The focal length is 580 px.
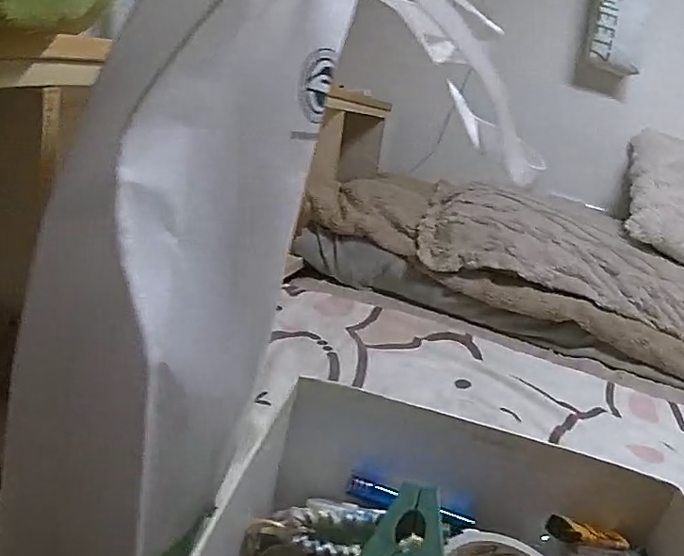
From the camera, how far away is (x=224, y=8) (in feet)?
0.599

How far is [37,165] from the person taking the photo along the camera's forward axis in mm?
352

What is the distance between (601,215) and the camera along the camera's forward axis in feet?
3.564

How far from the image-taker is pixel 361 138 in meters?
1.337

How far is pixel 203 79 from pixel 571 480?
1.007 ft

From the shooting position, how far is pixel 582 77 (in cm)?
118.0

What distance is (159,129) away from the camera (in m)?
0.208

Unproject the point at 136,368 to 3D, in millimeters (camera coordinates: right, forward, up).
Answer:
(-78, 207, -31)

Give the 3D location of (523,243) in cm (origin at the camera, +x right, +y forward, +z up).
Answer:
(27.8, 87.4, 6.2)

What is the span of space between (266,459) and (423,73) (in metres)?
1.169

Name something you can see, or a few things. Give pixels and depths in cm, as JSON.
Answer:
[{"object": "tall white paper bag", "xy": [187, 269], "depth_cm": 23.5}, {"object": "green clothes peg", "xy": [399, 551], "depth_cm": 11.0}, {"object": "white box", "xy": [592, 462], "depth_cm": 32.7}]

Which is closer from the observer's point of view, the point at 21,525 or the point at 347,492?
the point at 21,525

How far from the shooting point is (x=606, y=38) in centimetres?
105.3

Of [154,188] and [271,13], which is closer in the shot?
[154,188]

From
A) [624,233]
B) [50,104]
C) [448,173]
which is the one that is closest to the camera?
[50,104]

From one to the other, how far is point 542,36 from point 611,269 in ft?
2.052

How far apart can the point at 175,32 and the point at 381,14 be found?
1234 millimetres

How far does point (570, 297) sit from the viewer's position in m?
0.846
